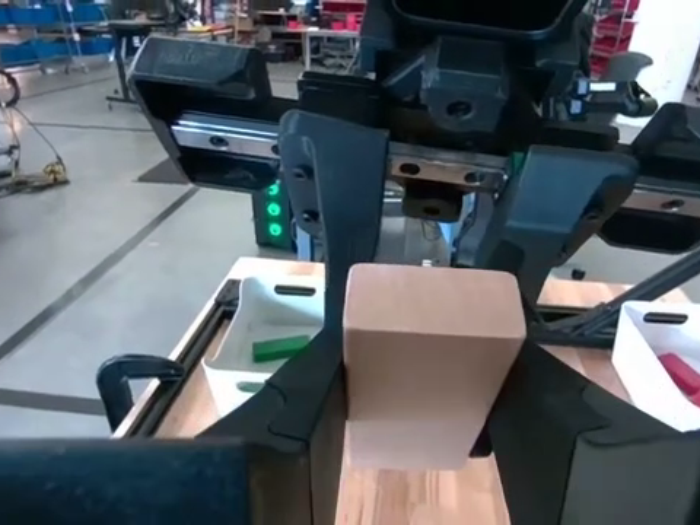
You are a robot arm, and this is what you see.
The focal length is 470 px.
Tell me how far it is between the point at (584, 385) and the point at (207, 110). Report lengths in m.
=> ~0.133 m
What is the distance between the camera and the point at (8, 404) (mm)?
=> Looks like 1751 mm.
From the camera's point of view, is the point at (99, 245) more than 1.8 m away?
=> yes
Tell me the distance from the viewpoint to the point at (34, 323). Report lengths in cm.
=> The point at (34, 323) sits about 220.1 cm away.
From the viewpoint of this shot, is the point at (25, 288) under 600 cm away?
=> yes
